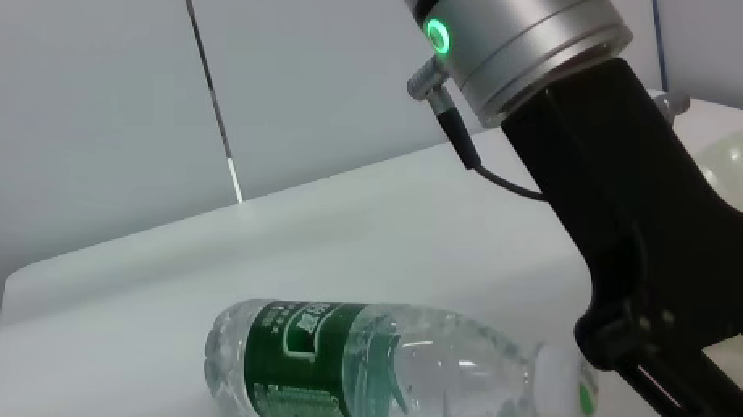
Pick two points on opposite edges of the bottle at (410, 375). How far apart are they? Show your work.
Physical span ≈ 18.0 cm
Edges: (206, 368), (595, 382)
Span in the image = sqrt((595 - 206)^2 + (382 - 368)^2) = 389 px
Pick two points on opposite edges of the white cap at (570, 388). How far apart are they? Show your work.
Physical span ≈ 2.4 cm
Edges: (533, 388), (596, 388)
Span in the image = 596 - 533 = 63 px
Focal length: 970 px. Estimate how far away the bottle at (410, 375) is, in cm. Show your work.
Depth = focal length * physical span / span in the image = 970 * 18.0 / 389 = 44.9 cm
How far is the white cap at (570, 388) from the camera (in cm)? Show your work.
Depth = focal length * physical span / span in the image = 970 * 2.4 / 63 = 37.0 cm
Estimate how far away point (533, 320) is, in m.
0.520
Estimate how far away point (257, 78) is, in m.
0.854
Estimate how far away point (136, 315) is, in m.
0.669
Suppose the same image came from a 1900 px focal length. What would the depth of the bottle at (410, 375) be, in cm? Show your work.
Depth = focal length * physical span / span in the image = 1900 * 18.0 / 389 = 87.9 cm
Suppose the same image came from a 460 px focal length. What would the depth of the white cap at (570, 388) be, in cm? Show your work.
Depth = focal length * physical span / span in the image = 460 * 2.4 / 63 = 17.5 cm
